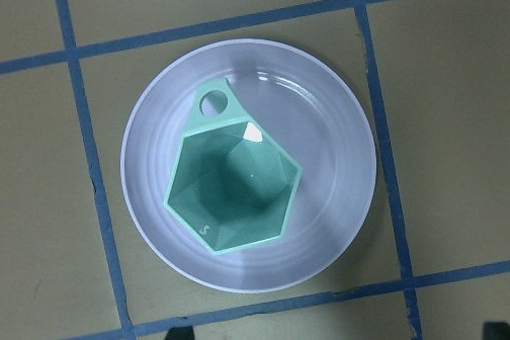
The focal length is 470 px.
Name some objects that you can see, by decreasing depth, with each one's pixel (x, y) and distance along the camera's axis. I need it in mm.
- green hexagonal cup: [232, 185], 390 mm
- white plate: [301, 101], 382 mm

